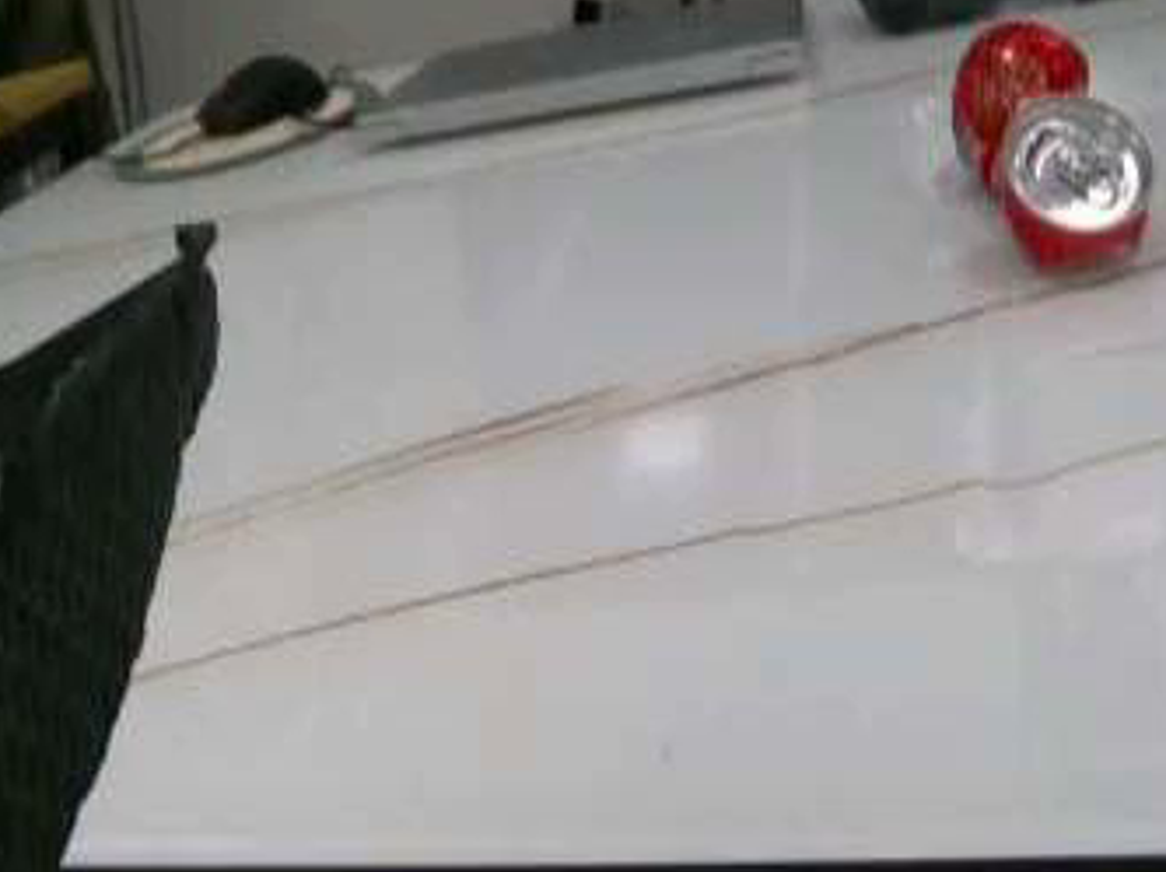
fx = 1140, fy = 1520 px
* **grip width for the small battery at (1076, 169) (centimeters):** 5.3
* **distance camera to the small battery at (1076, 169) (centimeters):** 41.3
